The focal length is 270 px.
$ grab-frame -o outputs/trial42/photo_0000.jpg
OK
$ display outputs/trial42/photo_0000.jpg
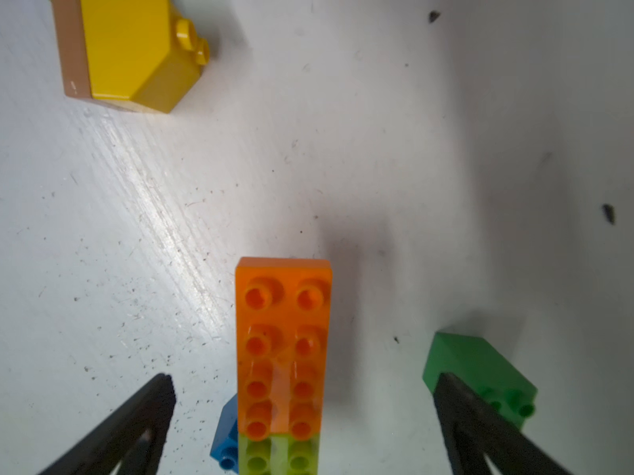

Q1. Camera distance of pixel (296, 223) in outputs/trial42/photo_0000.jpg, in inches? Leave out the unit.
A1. 5.5

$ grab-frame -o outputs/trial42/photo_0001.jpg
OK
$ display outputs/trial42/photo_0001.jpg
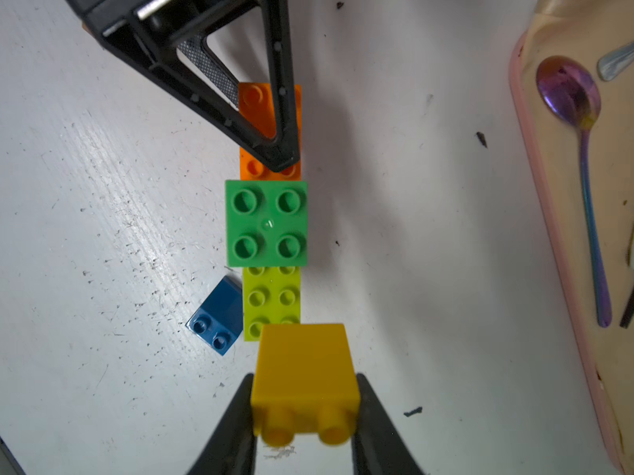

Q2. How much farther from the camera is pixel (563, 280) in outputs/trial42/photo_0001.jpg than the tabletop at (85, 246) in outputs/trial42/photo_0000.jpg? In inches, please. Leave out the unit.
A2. 4.1

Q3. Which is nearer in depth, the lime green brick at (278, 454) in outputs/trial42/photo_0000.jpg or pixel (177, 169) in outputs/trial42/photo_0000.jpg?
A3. lime green brick at (278, 454) in outputs/trial42/photo_0000.jpg

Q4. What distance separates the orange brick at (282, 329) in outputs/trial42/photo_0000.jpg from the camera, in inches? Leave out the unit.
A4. 3.6

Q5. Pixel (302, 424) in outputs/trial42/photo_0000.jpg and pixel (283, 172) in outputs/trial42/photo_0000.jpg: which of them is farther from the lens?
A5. pixel (283, 172) in outputs/trial42/photo_0000.jpg

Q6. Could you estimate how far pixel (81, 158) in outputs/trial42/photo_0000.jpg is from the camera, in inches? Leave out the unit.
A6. 4.8

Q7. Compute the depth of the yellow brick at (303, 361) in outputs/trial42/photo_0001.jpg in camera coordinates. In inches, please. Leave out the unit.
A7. 3.5

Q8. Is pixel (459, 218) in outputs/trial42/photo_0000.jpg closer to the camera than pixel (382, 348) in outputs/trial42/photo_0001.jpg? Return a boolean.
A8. true

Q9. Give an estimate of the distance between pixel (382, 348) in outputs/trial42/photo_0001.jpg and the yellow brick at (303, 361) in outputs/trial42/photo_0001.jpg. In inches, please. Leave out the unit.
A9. 6.0

